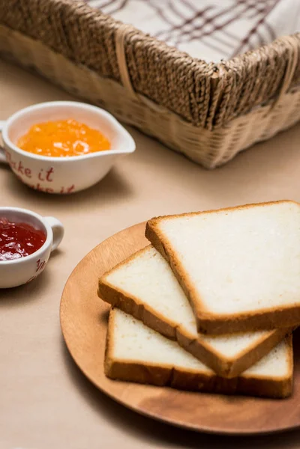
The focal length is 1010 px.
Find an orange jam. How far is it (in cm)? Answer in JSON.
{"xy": [63, 139], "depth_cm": 77.3}
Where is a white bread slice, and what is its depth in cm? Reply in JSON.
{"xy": [176, 314], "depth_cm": 61.1}
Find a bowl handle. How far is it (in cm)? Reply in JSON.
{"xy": [55, 230], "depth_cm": 70.3}
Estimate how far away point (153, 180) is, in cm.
81.2
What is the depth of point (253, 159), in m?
0.844
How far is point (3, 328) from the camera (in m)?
0.658
